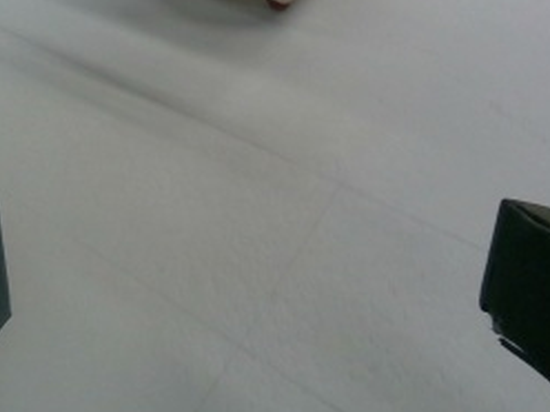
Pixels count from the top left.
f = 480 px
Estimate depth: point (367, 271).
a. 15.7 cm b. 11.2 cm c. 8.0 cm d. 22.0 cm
d
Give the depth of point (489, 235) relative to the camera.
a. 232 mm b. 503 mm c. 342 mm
a
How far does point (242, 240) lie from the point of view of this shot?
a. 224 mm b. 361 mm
a
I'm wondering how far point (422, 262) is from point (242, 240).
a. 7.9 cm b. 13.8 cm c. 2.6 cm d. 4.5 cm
a
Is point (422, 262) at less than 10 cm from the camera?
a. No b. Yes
a
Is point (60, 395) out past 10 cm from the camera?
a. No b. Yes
b
